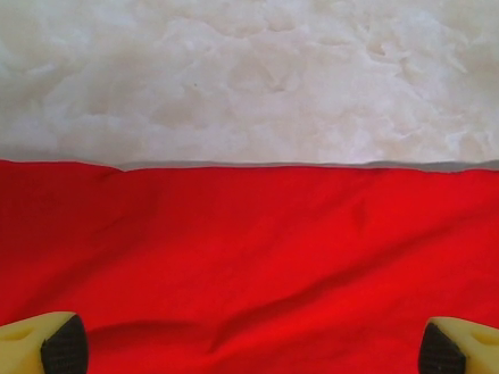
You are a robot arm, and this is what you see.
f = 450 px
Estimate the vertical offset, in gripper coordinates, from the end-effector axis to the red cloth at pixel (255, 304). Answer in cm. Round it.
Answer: 9 centimeters down
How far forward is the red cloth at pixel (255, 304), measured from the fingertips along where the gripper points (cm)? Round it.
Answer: 11 centimeters
